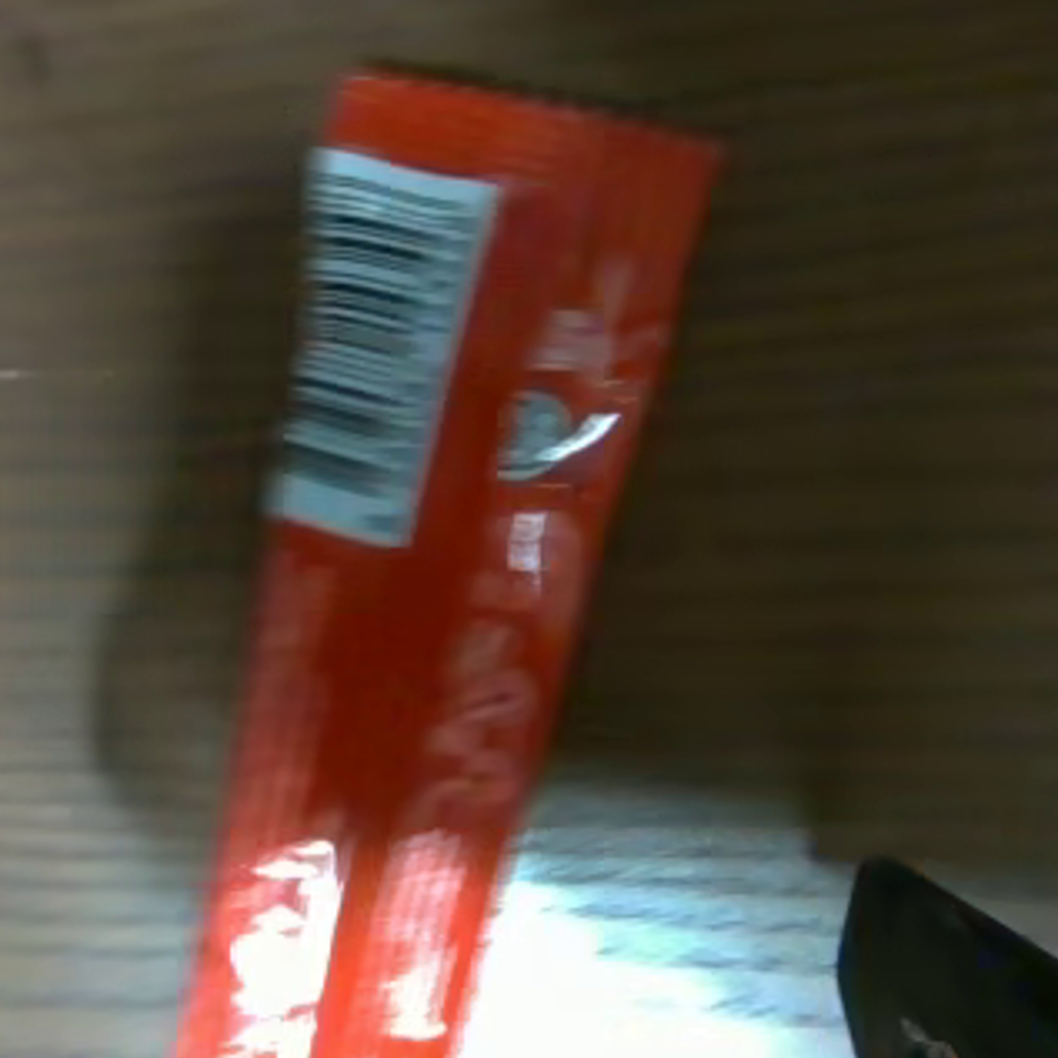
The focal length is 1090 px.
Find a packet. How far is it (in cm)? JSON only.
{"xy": [505, 208], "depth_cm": 10.0}
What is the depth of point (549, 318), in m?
0.102
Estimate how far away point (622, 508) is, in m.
0.104
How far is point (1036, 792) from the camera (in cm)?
10.1
